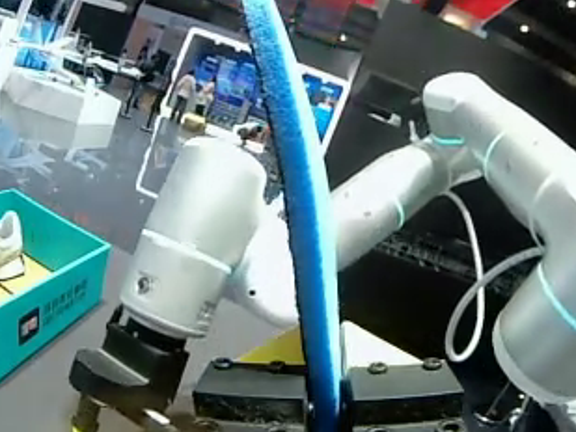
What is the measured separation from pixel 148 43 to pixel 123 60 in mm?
539

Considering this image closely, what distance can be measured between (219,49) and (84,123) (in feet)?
8.446

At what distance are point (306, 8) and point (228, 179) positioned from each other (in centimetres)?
638.9

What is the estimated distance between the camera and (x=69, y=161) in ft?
12.669

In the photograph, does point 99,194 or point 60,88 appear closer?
point 99,194

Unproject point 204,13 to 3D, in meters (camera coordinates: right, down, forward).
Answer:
(-1.528, -3.361, 5.981)

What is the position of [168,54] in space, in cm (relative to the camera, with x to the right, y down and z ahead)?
(-212.4, -268.7, 617.0)

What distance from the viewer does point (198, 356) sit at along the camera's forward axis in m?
0.758

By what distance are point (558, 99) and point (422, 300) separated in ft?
5.278

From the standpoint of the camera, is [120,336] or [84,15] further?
[84,15]

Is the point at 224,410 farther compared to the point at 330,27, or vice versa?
the point at 330,27

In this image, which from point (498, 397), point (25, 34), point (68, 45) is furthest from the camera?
point (68, 45)

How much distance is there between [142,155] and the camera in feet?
16.951

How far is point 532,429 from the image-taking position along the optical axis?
1141 millimetres

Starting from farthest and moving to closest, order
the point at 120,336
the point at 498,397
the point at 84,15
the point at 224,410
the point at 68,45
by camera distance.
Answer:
the point at 84,15 > the point at 68,45 > the point at 498,397 > the point at 120,336 > the point at 224,410

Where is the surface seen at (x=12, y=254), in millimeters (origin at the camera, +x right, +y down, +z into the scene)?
(-564, 89, 657)

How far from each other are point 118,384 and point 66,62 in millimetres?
5904

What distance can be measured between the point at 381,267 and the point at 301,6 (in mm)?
5119

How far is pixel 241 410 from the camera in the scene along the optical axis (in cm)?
7.9

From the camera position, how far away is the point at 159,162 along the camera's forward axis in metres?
5.265

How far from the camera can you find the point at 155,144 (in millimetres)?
5634

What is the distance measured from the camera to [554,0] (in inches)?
167.96

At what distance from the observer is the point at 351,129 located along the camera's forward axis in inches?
92.19
